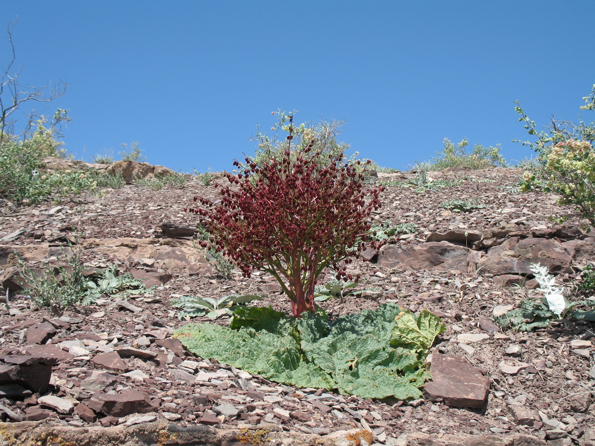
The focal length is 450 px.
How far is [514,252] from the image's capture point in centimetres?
542

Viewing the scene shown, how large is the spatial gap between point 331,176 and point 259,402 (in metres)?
2.27

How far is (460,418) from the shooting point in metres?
3.07

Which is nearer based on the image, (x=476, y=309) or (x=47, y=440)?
(x=47, y=440)

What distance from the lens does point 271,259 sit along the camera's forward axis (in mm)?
4273

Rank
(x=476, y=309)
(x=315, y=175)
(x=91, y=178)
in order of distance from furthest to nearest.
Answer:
(x=91, y=178), (x=315, y=175), (x=476, y=309)

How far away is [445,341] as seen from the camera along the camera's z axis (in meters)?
4.02

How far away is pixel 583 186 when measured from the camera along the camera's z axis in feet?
14.5

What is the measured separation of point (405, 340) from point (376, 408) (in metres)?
0.81

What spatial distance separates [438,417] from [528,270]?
285 cm

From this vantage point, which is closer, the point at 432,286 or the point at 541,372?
the point at 541,372

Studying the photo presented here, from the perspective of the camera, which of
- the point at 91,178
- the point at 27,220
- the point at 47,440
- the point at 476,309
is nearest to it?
the point at 47,440

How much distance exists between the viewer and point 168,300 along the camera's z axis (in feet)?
17.0

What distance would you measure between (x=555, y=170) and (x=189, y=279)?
4472mm

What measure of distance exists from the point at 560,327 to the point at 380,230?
11.3 feet

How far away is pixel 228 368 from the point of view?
3.43 metres

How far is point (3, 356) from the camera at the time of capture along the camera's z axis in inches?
116

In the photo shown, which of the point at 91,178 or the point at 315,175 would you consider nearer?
the point at 315,175

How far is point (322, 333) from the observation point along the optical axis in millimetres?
3736

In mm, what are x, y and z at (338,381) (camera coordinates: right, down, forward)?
(289, 1121, 3207)

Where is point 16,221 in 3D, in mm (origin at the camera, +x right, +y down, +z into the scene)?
(-5155, -23, 8320)

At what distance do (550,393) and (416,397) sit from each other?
1077 mm

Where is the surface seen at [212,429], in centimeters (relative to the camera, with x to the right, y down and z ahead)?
(-43, 104, 227)
